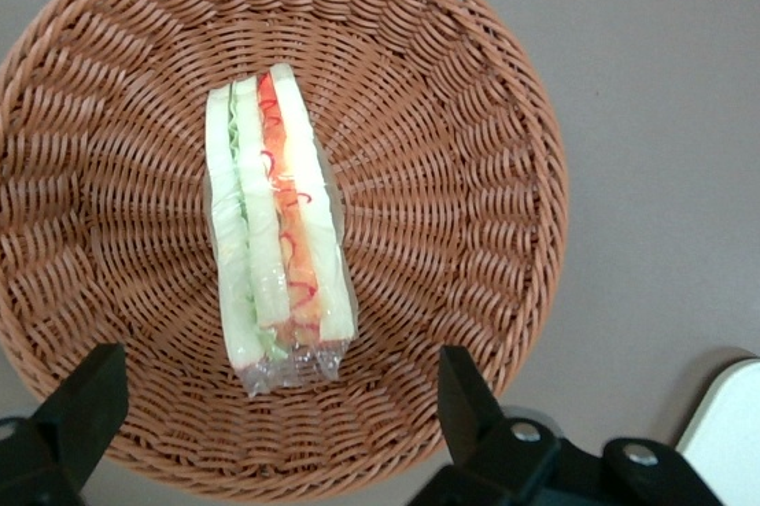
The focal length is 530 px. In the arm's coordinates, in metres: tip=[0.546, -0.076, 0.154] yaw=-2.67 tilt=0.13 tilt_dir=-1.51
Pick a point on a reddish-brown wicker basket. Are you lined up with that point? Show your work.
Reddish-brown wicker basket: pixel (434, 115)
Where the gripper would land: (287, 328)
Error right in the image ≈ 0.082 m
Error up in the image ≈ 0.083 m
Image right, in the arm's axes = (cos(yaw), sin(yaw)) = (cos(-2.67), sin(-2.67)) = (-0.891, -0.454)
Image up, in the arm's axes = (-sin(yaw), cos(yaw)) = (0.454, -0.891)
Move = error right × image right + error up × image up = 0.082 × (-0.891, -0.454) + 0.083 × (0.454, -0.891) = (-0.035, -0.111) m
Goal = tip + move = (0.546, -0.076) + (-0.035, -0.111) = (0.511, -0.187) m
Length of the move = √((-0.035)² + (-0.111)²) = 0.116 m
Lined up (within 0.02 m)? 0.116 ≥ 0.02, so no
